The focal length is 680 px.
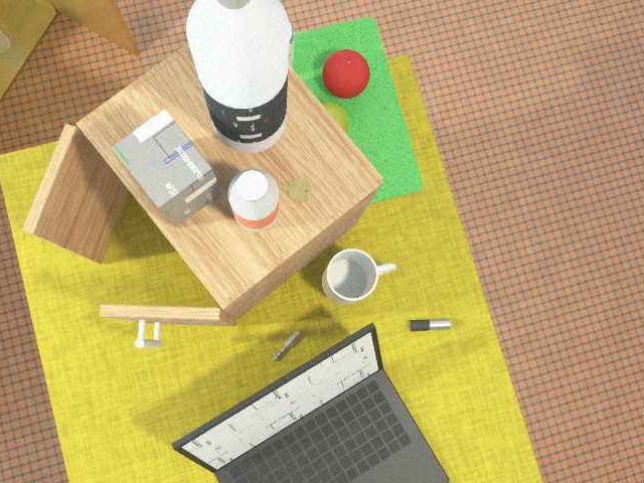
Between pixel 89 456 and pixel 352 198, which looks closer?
pixel 352 198

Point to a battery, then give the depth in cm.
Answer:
(430, 324), 108.5 cm

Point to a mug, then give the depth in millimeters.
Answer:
(352,276), 1103 millimeters

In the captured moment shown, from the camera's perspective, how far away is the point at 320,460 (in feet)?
3.440

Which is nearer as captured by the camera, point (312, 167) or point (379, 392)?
point (312, 167)

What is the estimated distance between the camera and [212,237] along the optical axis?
2.583 ft

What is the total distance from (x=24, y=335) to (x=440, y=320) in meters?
1.361

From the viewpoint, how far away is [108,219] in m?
1.034

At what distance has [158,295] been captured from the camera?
1082mm

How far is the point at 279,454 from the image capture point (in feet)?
3.431

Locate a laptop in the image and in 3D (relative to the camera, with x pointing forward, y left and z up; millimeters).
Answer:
(319,427), at (1057, 4, -288)

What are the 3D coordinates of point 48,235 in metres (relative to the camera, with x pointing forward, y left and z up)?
(0.823, 0.331, 0.007)

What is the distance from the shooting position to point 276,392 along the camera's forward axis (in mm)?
908

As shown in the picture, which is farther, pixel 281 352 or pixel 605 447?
pixel 605 447

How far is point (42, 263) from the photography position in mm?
1078

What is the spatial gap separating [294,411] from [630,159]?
161.2cm

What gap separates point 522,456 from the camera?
1.082 metres

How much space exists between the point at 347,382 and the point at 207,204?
39.4 cm

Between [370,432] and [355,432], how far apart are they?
0.078ft

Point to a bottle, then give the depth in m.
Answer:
(254,199), 0.674 m

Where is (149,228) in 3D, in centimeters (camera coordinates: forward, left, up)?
(109.7, 27.8, 2.0)
